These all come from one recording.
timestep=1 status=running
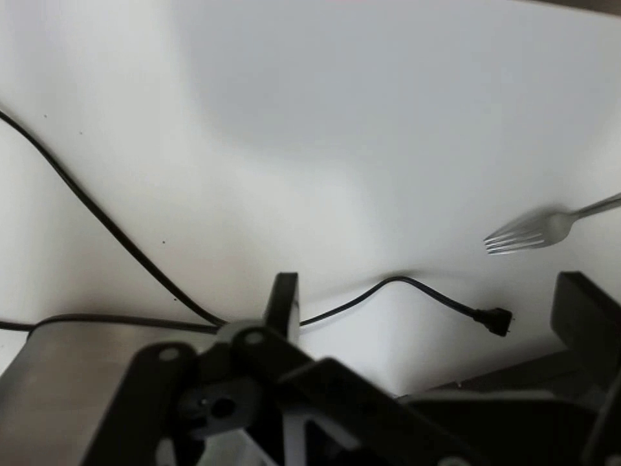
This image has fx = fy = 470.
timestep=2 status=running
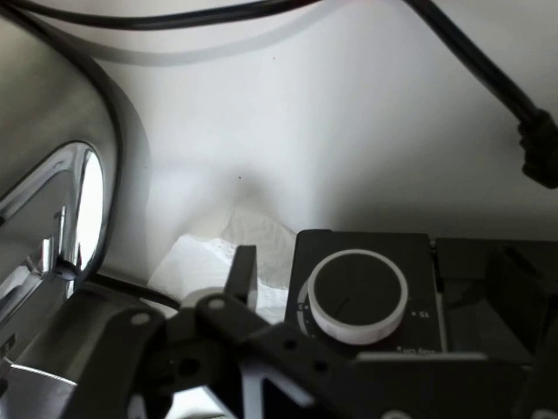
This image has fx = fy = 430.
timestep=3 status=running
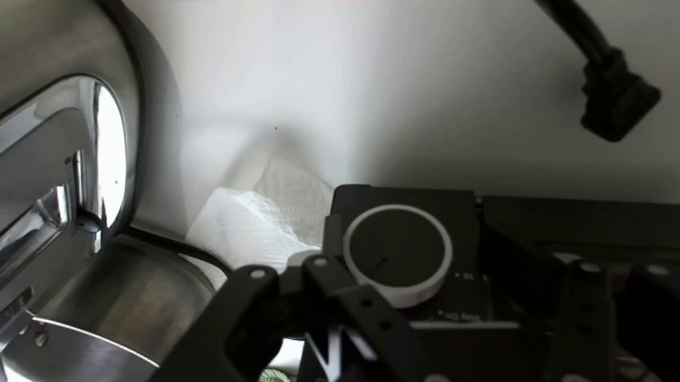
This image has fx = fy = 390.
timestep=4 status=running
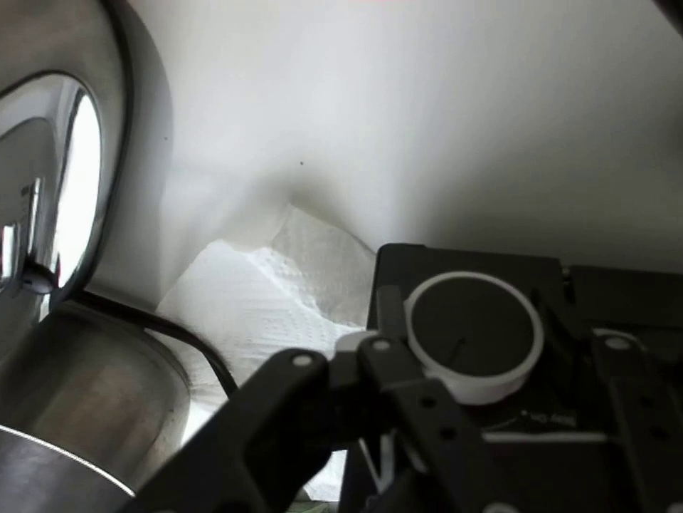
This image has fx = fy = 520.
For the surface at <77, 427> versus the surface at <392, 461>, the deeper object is the surface at <77, 427>.
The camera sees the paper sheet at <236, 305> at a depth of 10.4 inches.
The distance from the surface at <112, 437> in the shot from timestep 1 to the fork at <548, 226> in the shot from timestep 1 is 16.4 inches.
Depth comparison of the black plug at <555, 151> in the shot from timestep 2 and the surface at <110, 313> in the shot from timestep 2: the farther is the surface at <110, 313> in the shot from timestep 2.
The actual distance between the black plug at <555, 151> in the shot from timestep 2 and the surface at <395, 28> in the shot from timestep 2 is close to 3.3 inches.
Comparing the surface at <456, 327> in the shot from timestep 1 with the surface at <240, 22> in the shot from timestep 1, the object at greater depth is the surface at <456, 327> in the shot from timestep 1.
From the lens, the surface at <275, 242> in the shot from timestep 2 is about 10.1 inches away.
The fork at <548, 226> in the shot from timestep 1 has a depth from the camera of 16.4 inches.
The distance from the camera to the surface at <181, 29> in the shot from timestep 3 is 7.2 inches.
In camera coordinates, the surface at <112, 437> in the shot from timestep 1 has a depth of 3.4 inches.
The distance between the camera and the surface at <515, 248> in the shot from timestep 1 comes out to 16.9 inches.
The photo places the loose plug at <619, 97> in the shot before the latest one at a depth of 5.7 inches.
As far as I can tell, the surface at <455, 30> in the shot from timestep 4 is 6.7 inches from the camera.
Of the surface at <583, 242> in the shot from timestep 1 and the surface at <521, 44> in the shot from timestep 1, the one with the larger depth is the surface at <583, 242> in the shot from timestep 1.
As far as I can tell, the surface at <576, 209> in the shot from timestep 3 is 7.1 inches from the camera.
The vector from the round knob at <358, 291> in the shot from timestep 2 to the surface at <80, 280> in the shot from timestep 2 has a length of 6.6 inches.
